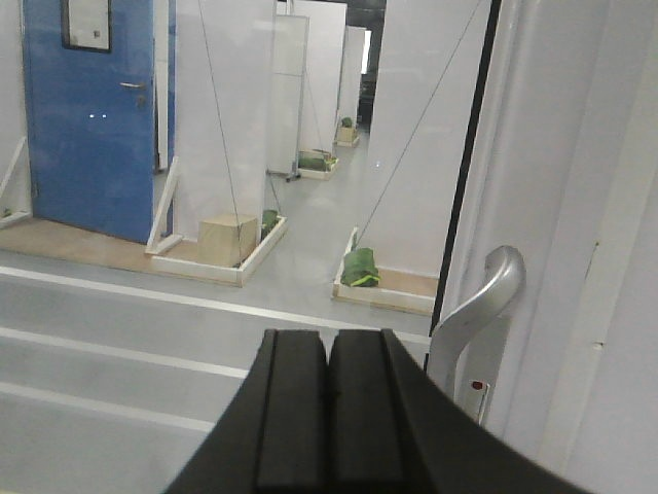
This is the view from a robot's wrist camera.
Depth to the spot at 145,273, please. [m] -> Approximately 0.454 meters.
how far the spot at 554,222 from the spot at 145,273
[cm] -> Approximately 34.4 centimeters.
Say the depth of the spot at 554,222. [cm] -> Approximately 39.0 centimeters.
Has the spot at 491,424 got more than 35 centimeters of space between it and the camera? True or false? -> True.
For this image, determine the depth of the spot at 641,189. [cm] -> Approximately 38.0 centimeters.
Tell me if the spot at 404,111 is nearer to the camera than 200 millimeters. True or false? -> False.
